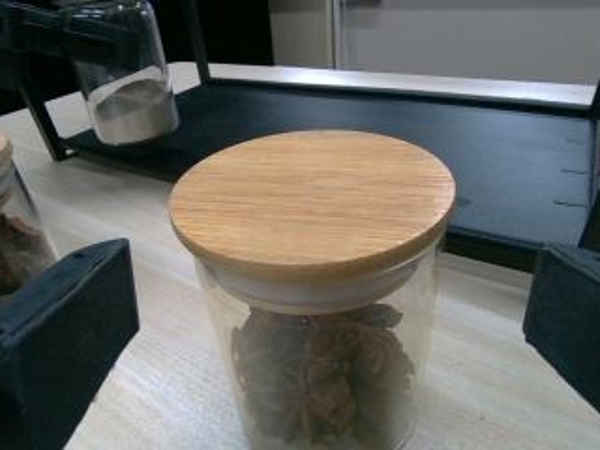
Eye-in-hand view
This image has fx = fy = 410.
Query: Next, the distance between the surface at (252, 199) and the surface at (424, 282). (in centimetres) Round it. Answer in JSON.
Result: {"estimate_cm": 4}
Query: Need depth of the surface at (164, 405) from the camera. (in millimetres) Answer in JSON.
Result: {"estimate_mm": 145}
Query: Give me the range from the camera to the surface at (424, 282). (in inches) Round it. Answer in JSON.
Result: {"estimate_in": 4}
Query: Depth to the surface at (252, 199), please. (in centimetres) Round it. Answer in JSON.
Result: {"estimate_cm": 9}
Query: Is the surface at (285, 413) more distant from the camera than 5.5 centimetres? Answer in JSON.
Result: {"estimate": true}
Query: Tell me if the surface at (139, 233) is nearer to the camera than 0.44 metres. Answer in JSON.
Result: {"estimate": true}
